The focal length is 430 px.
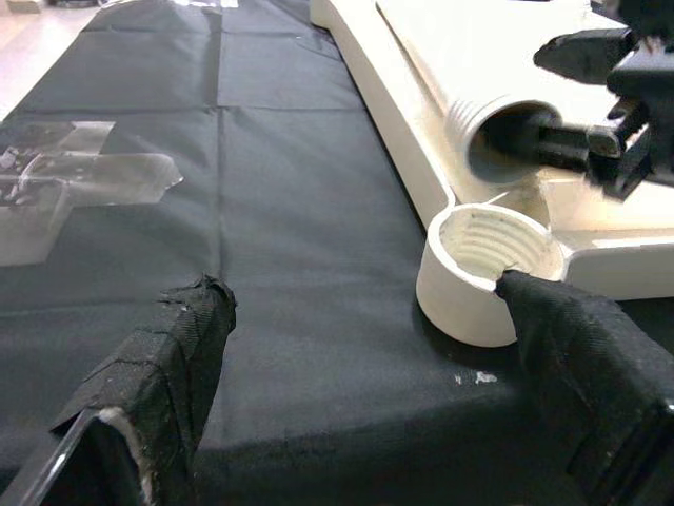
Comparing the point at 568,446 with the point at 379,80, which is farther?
the point at 379,80

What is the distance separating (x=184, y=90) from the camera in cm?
38.3

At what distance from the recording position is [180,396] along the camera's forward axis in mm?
71

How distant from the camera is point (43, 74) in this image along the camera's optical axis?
380 millimetres

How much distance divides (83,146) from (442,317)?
0.877 ft

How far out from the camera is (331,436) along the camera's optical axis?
161 mm

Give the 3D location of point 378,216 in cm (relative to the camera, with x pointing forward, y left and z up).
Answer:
(26.5, -2.4, 2.2)

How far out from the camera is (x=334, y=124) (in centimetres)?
35.5

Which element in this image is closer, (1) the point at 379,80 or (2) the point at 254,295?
(2) the point at 254,295

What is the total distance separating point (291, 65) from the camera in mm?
449

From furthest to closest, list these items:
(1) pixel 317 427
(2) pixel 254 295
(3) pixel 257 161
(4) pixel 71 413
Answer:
(3) pixel 257 161
(2) pixel 254 295
(1) pixel 317 427
(4) pixel 71 413

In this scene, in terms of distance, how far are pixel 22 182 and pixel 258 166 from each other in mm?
141

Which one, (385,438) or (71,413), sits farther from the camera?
(385,438)

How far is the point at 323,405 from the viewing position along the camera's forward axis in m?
0.168

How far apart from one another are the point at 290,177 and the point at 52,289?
15.1 centimetres

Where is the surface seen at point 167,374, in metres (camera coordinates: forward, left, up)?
(0.067, 0.027, -0.019)

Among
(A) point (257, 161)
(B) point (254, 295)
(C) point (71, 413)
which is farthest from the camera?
(A) point (257, 161)

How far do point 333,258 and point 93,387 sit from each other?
0.573ft

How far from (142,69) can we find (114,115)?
102 mm

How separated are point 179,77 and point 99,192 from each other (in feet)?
0.630

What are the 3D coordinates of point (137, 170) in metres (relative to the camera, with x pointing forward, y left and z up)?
(0.280, 0.131, 0.053)

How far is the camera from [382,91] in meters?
0.326

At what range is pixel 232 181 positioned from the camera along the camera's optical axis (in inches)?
11.03
